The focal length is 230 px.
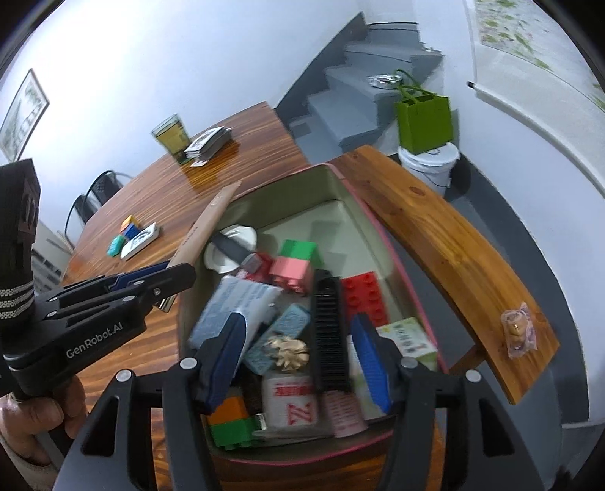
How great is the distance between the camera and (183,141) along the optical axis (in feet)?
1.694

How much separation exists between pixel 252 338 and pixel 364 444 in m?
0.109

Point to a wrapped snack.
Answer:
[517,332]

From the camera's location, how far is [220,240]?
0.789 feet

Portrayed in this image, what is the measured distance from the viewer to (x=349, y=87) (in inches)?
46.51

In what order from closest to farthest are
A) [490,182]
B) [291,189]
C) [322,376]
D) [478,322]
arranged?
[322,376] → [291,189] → [478,322] → [490,182]

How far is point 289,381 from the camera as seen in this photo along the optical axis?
0.452 feet

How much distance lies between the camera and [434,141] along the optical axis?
91.4 cm

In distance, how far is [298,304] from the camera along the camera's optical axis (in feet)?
0.673

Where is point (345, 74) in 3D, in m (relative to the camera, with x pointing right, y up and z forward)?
(0.306, 1.218, 1.301)

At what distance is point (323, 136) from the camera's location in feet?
4.873

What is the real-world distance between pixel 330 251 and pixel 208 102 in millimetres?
1928

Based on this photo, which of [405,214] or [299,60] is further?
[299,60]

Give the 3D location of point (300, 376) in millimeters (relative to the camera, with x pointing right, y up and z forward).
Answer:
(-1, -88, 140)

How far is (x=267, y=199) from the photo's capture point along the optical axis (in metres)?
0.260

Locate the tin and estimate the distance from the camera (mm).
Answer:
(394,260), 149 mm

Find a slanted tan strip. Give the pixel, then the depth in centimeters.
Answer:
[204,230], 17.8 centimeters

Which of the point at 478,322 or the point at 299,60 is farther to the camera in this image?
the point at 299,60

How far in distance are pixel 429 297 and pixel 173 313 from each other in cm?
89.5

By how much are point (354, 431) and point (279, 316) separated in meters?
0.110
